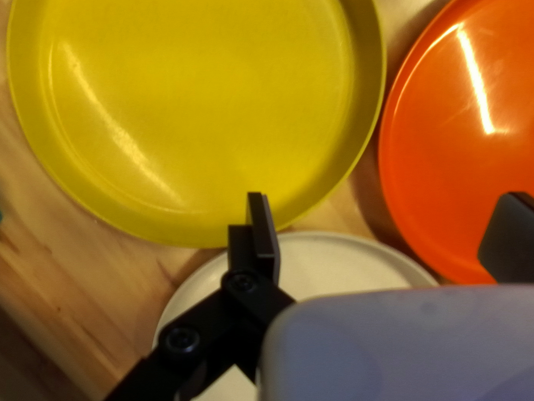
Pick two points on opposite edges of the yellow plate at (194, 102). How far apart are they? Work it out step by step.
Actual span ≈ 24.2 cm
Opposite edges: (21, 123), (373, 123)
Apparent span = 373 − 21 = 352 px
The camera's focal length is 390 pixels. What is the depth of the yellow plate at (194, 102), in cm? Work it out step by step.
Depth = focal length × actual span / apparent span = 390 × 24.2 / 352 = 26.8 cm
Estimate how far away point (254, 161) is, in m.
0.296
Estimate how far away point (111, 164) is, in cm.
29.9
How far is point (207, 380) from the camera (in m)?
0.099
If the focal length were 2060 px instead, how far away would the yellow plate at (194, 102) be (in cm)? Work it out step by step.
Depth = focal length × actual span / apparent span = 2060 × 24.2 / 352 = 141.6 cm
